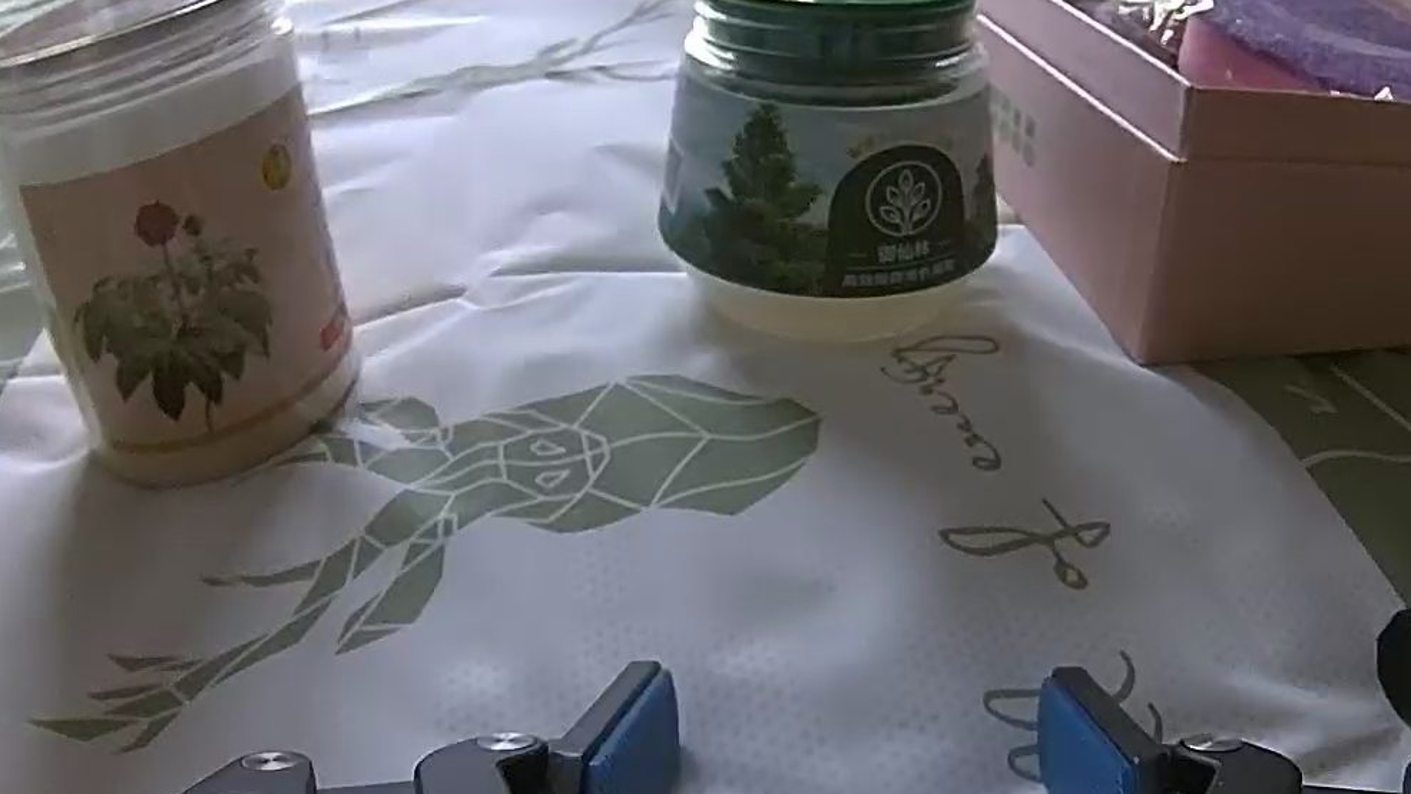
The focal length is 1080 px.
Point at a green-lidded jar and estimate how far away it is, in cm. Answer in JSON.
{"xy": [827, 177], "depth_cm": 22.8}
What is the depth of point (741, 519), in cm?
19.9
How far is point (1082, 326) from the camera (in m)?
0.26
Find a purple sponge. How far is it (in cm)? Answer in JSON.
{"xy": [1288, 7], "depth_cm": 28.4}
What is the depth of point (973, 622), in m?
0.18
